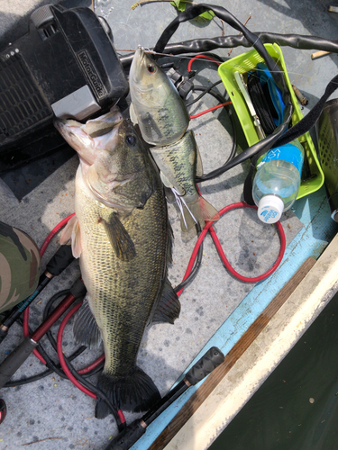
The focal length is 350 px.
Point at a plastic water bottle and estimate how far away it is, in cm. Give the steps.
Location: (278, 181)
Edge pixels: (263, 221), (295, 139)
Size in pixels = √((295 − 263)² + (221 − 139)²) = 88 px
Actual size ≈ 13.6 cm
Depth = focal length × actual size / size in pixels = 350 × 13.6 / 88 = 54.1 cm
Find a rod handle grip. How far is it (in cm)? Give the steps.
Location: (205, 365)
Edge pixels: (188, 381), (220, 351)
Size in pixels = √((220 − 188)² + (381 − 351)²) = 44 px
Actual size ≈ 6.5 cm
Depth = focal length × actual size / size in pixels = 350 × 6.5 / 44 = 51.7 cm
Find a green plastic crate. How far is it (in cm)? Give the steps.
Location: (247, 120)
Edge pixels: (236, 57), (317, 188)
Size in pixels = √((317 − 236)² + (188 − 57)²) = 154 px
Actual size ≈ 24.9 cm
Depth = focal length × actual size / size in pixels = 350 × 24.9 / 154 = 56.6 cm
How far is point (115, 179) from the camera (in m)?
0.416
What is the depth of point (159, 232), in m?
0.445
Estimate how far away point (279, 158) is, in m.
0.533
